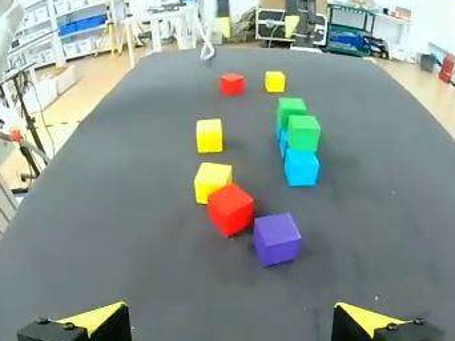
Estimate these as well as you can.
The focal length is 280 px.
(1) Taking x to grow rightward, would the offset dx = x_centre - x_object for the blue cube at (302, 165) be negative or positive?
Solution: Negative
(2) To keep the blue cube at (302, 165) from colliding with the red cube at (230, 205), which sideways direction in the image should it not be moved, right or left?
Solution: Left
